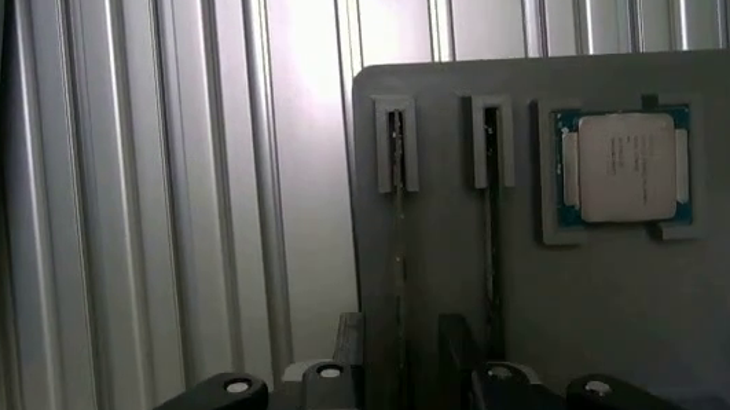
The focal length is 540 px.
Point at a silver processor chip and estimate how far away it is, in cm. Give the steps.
Location: (626, 153)
Endpoints: (626, 113), (626, 222)
Size in the image = 222 − 113 = 109 px
Real size ≈ 4.2 cm
Depth = focal length × real size ÷ size in the image = 540 × 4.2 ÷ 109 = 20.8 cm
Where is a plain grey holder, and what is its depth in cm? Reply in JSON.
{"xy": [634, 306], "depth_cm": 22.3}
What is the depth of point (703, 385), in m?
0.224
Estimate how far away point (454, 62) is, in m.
0.224
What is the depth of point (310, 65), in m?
0.232
